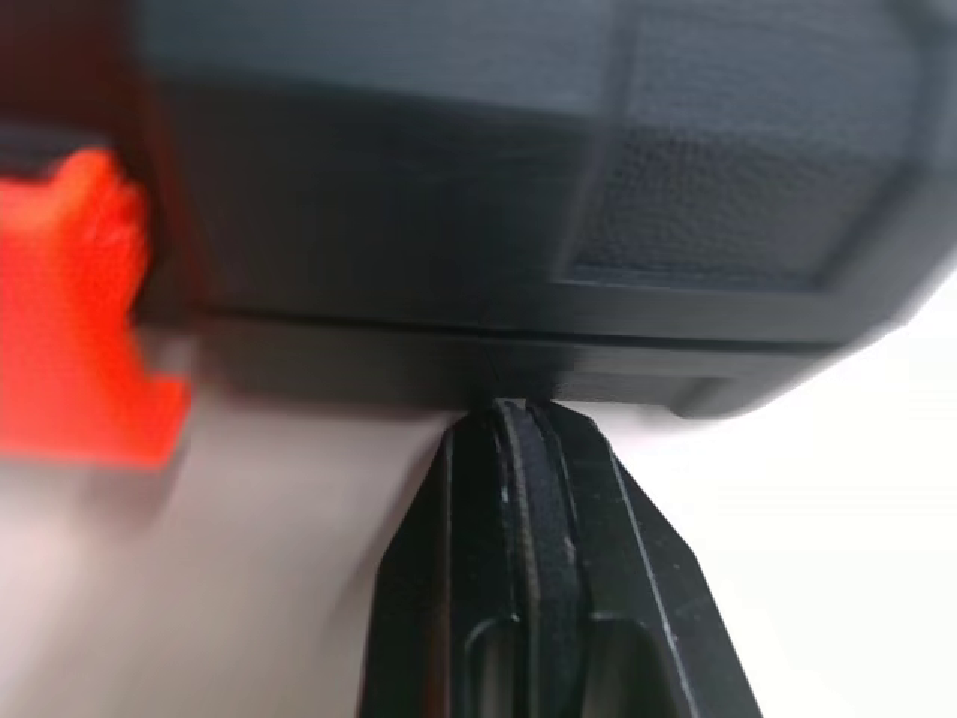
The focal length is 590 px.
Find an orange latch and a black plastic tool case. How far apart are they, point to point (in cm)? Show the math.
Orange latch: pixel (81, 400), depth ≈ 5.8 cm
Black plastic tool case: pixel (426, 201), depth ≈ 5.2 cm
Difference across the image ≈ 3.9 cm
Depth difference = 5.8 - 5.2 = 0.6 cm
Distance = sqrt(difference across the image^2 + depth difference^2) = sqrt(3.9^2 + 0.6^2) = 3.9 cm
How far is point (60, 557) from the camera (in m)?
0.08
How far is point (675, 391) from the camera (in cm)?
8.6
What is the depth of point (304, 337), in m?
0.07
